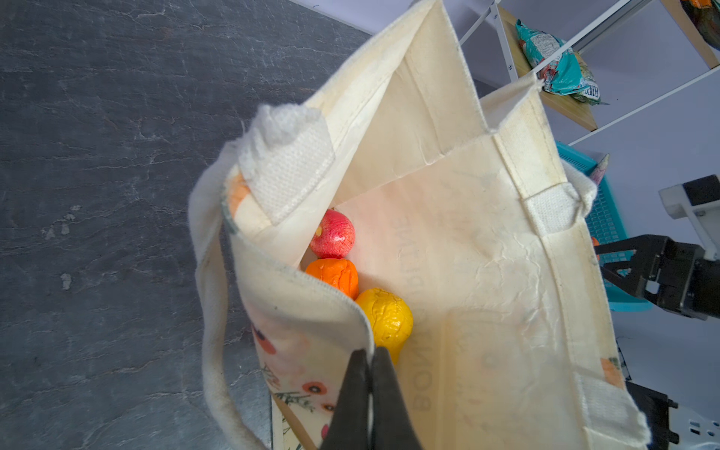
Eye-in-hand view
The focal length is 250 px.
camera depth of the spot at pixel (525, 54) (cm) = 48.8
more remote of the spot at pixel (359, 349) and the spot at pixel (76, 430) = spot at pixel (76, 430)
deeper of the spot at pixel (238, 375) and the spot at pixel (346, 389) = spot at pixel (238, 375)
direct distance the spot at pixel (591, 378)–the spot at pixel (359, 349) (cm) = 21.2
